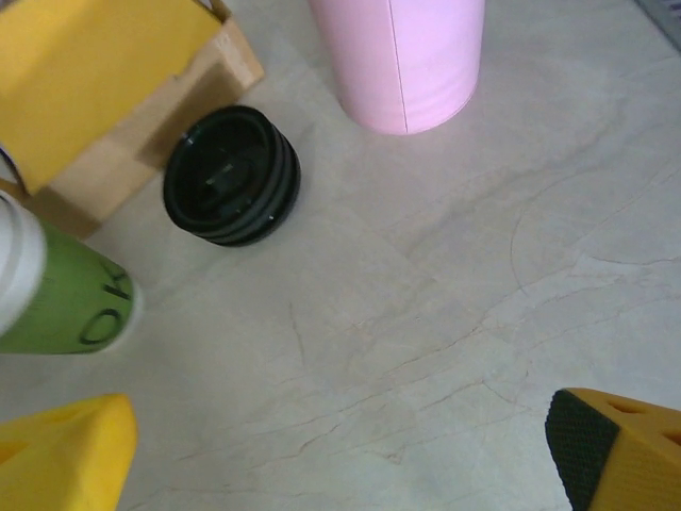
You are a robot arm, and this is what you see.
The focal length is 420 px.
<question>Moving a pointer leftward across the image, is the black lid reached after the pink tumbler?</question>
<answer>yes</answer>
<question>From the camera's view, which of the two is not the rightmost: the pink tumbler or the black lid?</question>
<answer>the black lid</answer>
